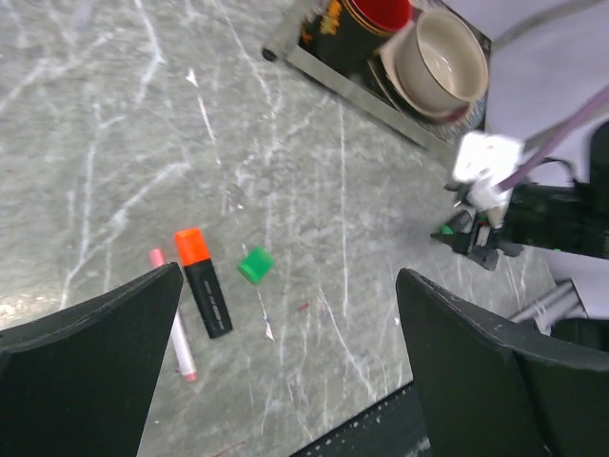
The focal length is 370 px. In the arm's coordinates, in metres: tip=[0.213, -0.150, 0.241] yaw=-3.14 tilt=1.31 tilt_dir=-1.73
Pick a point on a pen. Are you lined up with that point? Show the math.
Pen: at (181, 347)
Going straight down, the gripper lands at: (165, 331)
Gap right in the image ≈ 0.014 m
Gap up in the image ≈ -0.014 m
Image right, in the arm's axes = (cos(yaw), sin(yaw)) = (cos(-3.14), sin(-3.14)) = (-1.000, -0.002)
Image up, in the arm's axes = (-sin(yaw), cos(yaw)) = (0.002, -1.000)
Move = gap right × image right + gap up × image up = 0.014 × (-1.000, -0.002) + (-0.014) × (0.002, -1.000) = (-0.014, 0.014) m
Target = tip + move = (0.213, -0.150) + (-0.014, 0.014) = (0.199, -0.136) m
Length of the move = √((-0.014)² + 0.014²) = 0.01980 m
Lined up (within 0.02 m)? 0.01980 < 0.02, so yes
